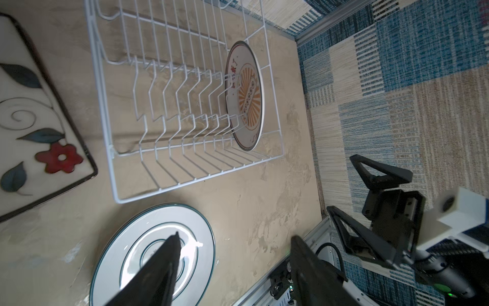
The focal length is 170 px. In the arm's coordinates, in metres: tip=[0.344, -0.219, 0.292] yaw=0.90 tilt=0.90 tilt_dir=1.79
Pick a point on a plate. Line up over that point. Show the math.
Plate: at (138, 239)
Going straight down, the gripper lands at: (140, 203)
Offset right in the picture ≈ -0.001 m
Offset up in the picture ≈ -0.053 m
Picture right, in the arm's axes = (cos(yaw), sin(yaw)) = (cos(0.90), sin(0.90)) = (0.622, 0.783)
Picture up, in the arm's axes = (-sin(yaw), cos(yaw)) = (-0.783, 0.622)
Move = offset right × picture right + offset up × picture up = -0.001 × (0.622, 0.783) + (-0.053) × (-0.783, 0.622) = (0.041, -0.034) m
Goal = tip + move = (0.344, -0.219) + (0.041, -0.034) = (0.385, -0.253) m
Length of the move = √(0.041² + (-0.034)²) = 0.053 m
Lined up before the move (within 0.02 m)? 0.053 ≥ 0.02, so no
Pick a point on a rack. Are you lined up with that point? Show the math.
Rack: at (160, 43)
Going straight down, the gripper lands at: (140, 203)
Offset right in the picture ≈ 0.006 m
Offset up in the picture ≈ 0.297 m
Picture right, in the arm's axes = (cos(yaw), sin(yaw)) = (cos(0.90), sin(0.90)) = (0.622, 0.783)
Picture up, in the arm's axes = (-sin(yaw), cos(yaw)) = (-0.783, 0.622)
Move = offset right × picture right + offset up × picture up = 0.006 × (0.622, 0.783) + 0.297 × (-0.783, 0.622) = (-0.229, 0.189) m
Goal = tip + move = (0.344, -0.219) + (-0.229, 0.189) = (0.115, -0.030) m
Length of the move = √((-0.229)² + 0.189²) = 0.297 m
Lined up (within 0.02 m)? 0.297 ≥ 0.02, so no
